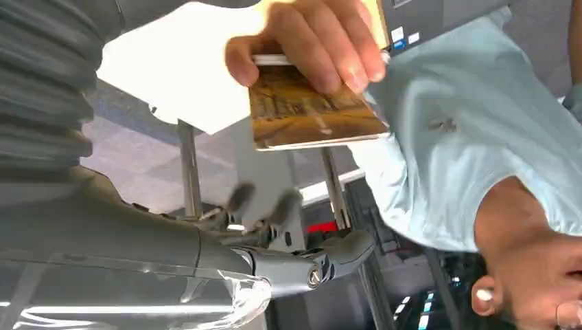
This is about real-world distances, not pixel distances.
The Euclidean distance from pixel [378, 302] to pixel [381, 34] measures 295.1 cm.
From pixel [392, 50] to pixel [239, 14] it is 24.6 cm.
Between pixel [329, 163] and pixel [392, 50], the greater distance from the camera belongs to pixel [329, 163].
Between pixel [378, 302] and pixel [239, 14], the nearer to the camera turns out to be pixel [239, 14].
